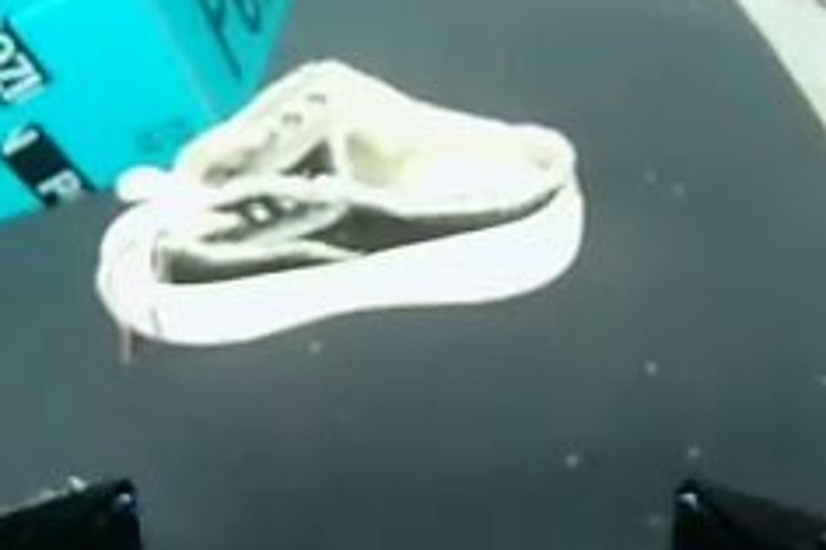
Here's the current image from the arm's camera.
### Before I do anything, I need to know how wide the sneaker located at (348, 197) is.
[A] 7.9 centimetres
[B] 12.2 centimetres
B

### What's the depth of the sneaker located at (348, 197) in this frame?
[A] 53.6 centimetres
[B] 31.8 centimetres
B

